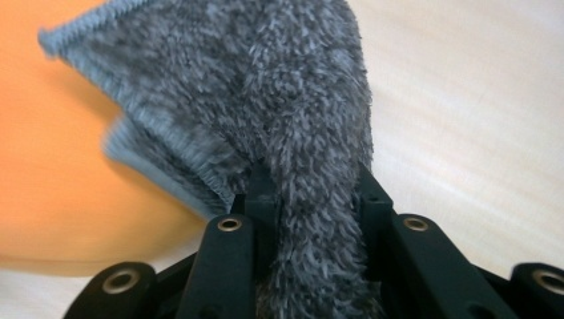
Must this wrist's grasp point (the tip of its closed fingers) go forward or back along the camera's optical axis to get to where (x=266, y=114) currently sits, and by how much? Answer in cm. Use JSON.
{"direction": "back", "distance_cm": 1.9}

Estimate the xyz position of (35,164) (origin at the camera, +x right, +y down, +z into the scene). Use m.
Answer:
(-0.145, 0.002, 0.169)

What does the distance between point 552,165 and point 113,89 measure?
0.28 meters

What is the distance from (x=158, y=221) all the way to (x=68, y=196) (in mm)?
55

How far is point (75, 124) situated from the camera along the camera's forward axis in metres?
0.18

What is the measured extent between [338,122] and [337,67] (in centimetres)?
2.1

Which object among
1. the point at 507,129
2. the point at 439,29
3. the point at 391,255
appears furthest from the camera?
the point at 439,29

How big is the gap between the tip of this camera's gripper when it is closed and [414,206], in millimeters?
109

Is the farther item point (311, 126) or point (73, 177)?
point (73, 177)

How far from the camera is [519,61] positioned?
0.766 ft

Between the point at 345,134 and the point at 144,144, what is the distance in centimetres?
8.3

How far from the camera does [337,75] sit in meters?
0.09

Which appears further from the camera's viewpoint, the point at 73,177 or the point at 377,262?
the point at 73,177

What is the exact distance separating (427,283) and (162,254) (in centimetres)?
14.7

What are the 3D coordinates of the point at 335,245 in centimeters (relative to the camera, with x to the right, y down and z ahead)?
(1.4, 2.1, 7.1)

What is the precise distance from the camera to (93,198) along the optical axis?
165mm

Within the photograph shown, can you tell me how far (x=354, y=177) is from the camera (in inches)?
3.22

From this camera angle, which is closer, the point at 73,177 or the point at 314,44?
the point at 314,44

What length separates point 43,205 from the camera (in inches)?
6.40

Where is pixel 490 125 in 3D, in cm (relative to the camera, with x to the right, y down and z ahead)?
(15.5, -2.6, 21.2)

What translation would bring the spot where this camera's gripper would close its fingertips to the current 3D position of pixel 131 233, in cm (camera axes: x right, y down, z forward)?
(-9.3, 3.3, 4.8)

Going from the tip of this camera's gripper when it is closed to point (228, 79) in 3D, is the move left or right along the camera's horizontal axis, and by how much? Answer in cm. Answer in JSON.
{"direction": "left", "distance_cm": 2.9}

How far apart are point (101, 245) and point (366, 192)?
0.15 metres

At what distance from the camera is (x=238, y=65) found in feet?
0.35

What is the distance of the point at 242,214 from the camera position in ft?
0.27

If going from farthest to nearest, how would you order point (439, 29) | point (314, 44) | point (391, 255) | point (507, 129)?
point (439, 29)
point (507, 129)
point (314, 44)
point (391, 255)

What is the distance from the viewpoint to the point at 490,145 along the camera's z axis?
20.7 centimetres
